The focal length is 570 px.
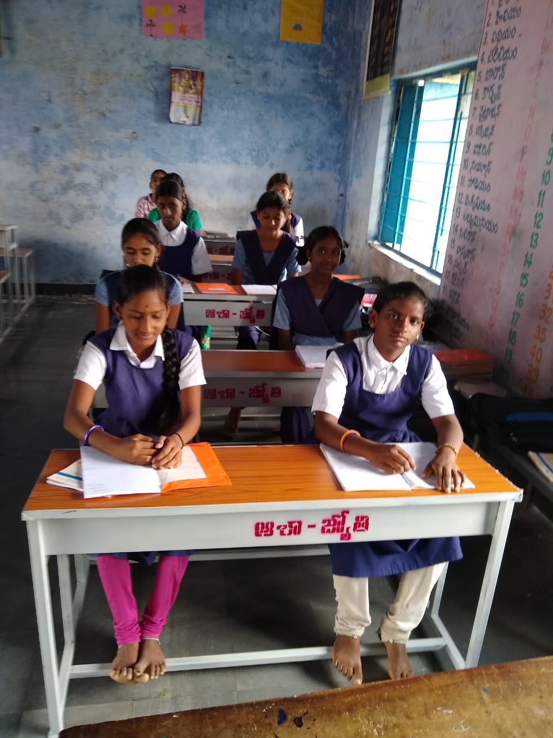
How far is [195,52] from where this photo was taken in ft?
17.5

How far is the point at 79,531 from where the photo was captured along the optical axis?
1.26m

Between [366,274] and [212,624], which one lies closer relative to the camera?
[212,624]

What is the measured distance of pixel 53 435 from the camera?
9.74 ft

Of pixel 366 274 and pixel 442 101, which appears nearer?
pixel 442 101

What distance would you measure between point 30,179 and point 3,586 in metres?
4.65

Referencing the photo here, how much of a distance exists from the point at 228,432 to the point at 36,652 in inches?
62.5

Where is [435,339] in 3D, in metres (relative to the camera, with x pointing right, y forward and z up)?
(1.00, 3.59, 0.19)

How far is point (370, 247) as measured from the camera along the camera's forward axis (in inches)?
202

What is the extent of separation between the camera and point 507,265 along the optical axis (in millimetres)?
2889

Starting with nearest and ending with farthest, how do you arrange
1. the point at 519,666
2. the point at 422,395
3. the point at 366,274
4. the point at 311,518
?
1. the point at 519,666
2. the point at 311,518
3. the point at 422,395
4. the point at 366,274

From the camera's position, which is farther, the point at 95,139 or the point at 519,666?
the point at 95,139

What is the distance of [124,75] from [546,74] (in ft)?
13.3

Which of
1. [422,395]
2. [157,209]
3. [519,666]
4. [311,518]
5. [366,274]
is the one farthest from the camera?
[366,274]

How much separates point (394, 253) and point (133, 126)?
2828mm

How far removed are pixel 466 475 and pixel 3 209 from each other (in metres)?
5.47

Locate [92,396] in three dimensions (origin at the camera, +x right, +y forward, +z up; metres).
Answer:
(-0.52, 1.62, -0.08)

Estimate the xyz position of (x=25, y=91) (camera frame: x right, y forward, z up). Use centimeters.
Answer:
(-231, 525, 255)

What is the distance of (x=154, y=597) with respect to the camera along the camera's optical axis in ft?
5.26

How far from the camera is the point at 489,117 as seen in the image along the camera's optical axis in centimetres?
307

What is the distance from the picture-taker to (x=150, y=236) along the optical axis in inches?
93.6

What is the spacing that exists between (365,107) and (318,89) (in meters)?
0.61

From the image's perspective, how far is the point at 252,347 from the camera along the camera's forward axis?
3.46m
